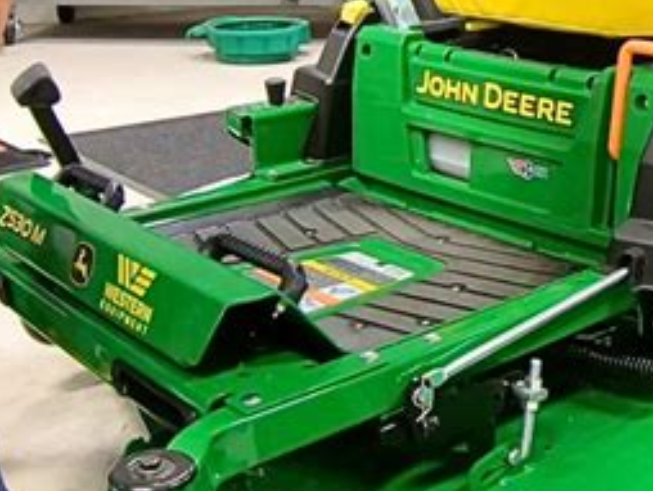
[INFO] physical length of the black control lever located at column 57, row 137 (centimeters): 23
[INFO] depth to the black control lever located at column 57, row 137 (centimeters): 336
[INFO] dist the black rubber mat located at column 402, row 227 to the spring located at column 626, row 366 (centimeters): 45
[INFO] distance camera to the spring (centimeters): 304
